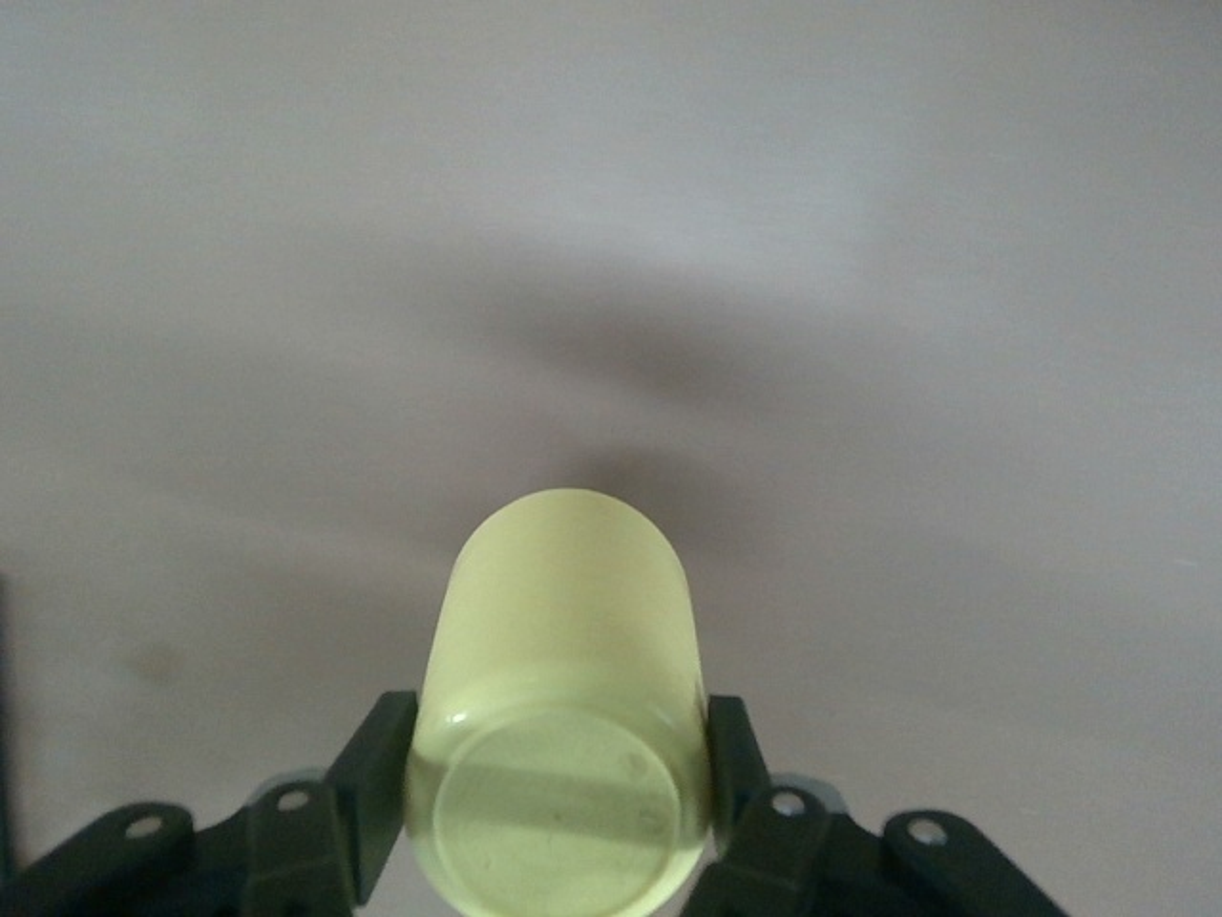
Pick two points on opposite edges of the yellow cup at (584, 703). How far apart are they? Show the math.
Real span ≈ 5.5 cm
Endpoints: (421, 703), (703, 703)
Apparent span = 703 - 421 = 282 px
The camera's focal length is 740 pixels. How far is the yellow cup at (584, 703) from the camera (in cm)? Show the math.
Distance from the camera = focal length · real span / apparent span = 740 · 5.5 / 282 = 14.4 cm
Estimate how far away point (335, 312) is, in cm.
31.8
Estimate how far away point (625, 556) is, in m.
0.18
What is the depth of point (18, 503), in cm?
35.1
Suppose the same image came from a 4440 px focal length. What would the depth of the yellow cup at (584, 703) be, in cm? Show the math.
Distance from the camera = focal length · real span / apparent span = 4440 · 5.5 / 282 = 86.6 cm
